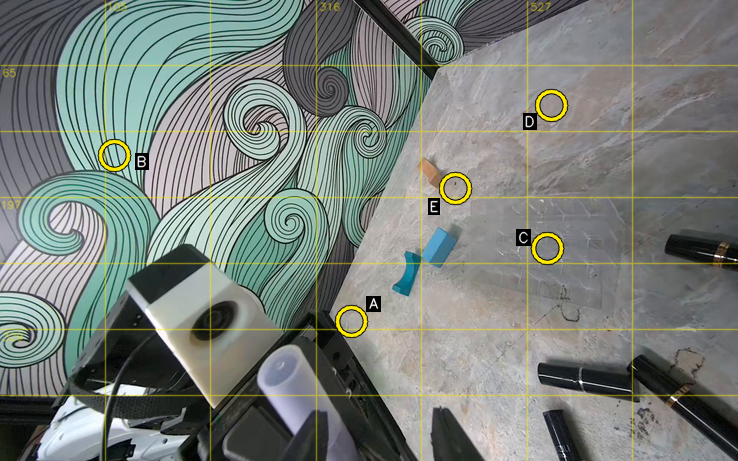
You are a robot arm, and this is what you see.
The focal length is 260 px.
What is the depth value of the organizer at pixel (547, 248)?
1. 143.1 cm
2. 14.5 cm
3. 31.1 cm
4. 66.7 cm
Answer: 3.
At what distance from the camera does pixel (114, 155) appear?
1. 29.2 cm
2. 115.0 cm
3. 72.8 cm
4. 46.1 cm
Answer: 4.
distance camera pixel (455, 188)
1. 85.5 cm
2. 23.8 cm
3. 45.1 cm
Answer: 3.
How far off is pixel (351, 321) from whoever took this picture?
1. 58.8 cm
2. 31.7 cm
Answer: 1.
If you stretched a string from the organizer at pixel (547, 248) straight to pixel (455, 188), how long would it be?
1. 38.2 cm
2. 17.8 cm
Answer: 2.
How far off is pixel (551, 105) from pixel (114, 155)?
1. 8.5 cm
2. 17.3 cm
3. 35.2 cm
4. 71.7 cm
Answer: 4.
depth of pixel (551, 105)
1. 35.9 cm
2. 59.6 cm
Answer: 1.
